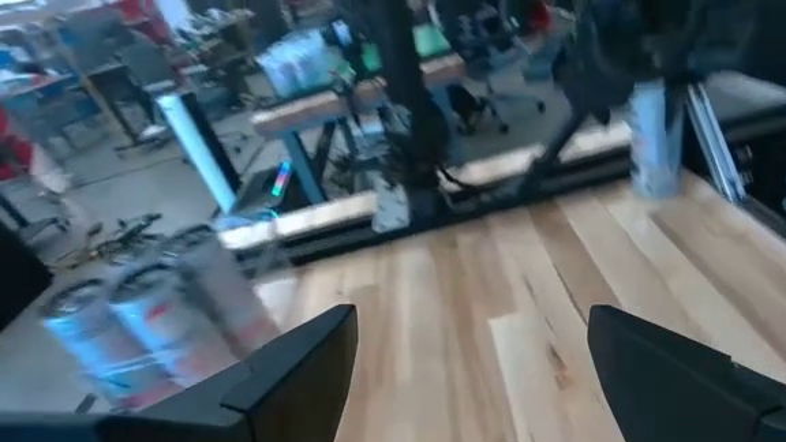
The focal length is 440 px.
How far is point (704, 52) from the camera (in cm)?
32.8
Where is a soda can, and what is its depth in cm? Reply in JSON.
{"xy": [79, 321], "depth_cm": 39.0}
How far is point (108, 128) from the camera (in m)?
4.320
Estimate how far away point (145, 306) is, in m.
0.384
